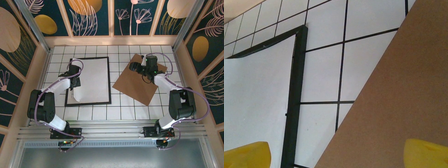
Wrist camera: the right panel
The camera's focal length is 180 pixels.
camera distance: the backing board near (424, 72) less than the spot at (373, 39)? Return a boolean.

True

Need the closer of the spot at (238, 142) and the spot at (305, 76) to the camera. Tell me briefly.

Should be the spot at (305, 76).

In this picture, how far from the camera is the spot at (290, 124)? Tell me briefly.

The spot at (290, 124) sits about 29.9 cm away.

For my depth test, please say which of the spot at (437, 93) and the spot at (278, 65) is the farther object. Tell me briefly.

The spot at (278, 65), by depth.

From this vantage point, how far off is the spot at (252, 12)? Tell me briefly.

53.5 cm from the camera.

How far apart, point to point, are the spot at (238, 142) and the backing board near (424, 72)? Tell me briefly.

About 39.2 cm.

